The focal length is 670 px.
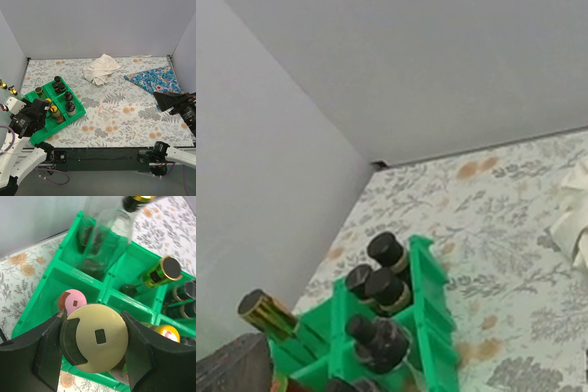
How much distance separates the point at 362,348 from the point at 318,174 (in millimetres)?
549

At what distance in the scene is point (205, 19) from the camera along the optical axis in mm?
1064

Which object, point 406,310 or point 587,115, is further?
point 587,115

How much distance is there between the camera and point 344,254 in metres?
1.083

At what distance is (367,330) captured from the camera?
0.666 m

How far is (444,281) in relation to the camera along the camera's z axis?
84.7 centimetres

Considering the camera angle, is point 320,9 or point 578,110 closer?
point 578,110

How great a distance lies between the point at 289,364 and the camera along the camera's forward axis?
2.743 feet

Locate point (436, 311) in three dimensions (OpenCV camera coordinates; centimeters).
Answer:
(5.1, 13.2, 74.7)

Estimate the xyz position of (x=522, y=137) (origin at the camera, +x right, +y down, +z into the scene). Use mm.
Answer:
(202, -88, 1025)

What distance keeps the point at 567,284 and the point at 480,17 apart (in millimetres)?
381

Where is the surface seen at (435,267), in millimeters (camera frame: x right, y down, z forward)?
(55, 90, 826)

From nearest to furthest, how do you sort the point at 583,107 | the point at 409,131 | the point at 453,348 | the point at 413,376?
1. the point at 413,376
2. the point at 453,348
3. the point at 583,107
4. the point at 409,131

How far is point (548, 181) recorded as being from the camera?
2.901 ft

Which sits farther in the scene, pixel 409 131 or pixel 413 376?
pixel 409 131

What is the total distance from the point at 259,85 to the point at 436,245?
1.358 ft

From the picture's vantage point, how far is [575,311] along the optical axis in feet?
2.275

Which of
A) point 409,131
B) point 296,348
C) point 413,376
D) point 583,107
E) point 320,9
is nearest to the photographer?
point 413,376

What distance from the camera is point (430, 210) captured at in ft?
3.322

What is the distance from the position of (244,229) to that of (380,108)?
0.298 m

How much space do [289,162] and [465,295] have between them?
1.473 feet

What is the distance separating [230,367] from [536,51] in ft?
2.738

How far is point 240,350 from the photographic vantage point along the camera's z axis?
0.425ft
